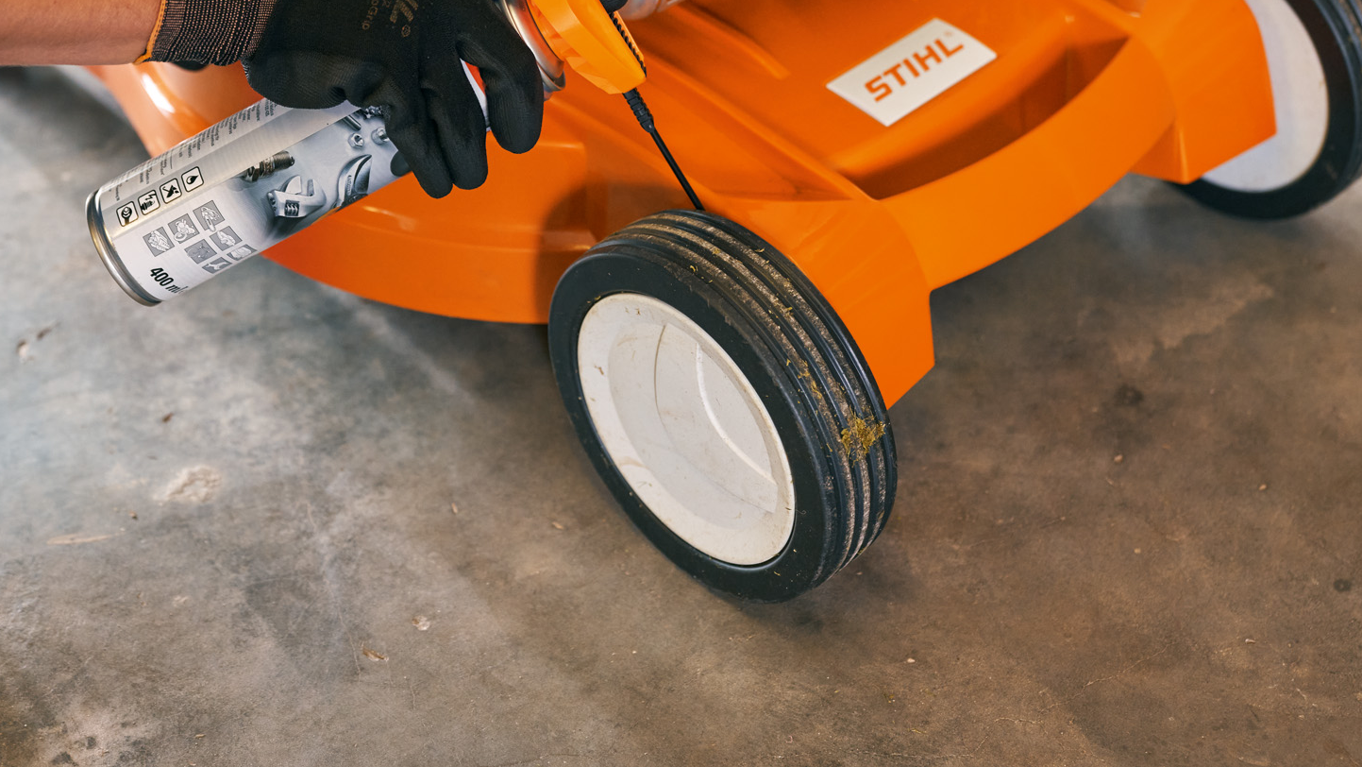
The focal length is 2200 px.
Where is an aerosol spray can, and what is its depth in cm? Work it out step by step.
Pixel: (309, 158)
Opposite edges: (102, 256), (618, 22)
Size in the image = √((618 - 102)² + (256 - 22)²) = 567 px
True size ≈ 24.8 cm
Distance = focal length · true size / size in the image = 2200 · 24.8 / 567 = 96.2 cm
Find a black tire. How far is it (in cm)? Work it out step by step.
Pixel: (766, 363)
Opposite edges: (630, 225), (857, 552)
Size in the image = √((857 - 630)² + (552 - 225)²) = 398 px
True size ≈ 17.1 cm
Distance = focal length · true size / size in the image = 2200 · 17.1 / 398 = 94.5 cm
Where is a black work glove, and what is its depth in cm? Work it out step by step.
Pixel: (421, 43)
Opposite edges: (250, 55), (624, 4)
Size in the image = √((624 - 250)² + (55 - 4)²) = 377 px
True size ≈ 15.3 cm
Distance = focal length · true size / size in the image = 2200 · 15.3 / 377 = 89.3 cm
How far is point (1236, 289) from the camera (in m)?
1.202
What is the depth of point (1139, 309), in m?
1.191
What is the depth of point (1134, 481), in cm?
108.9
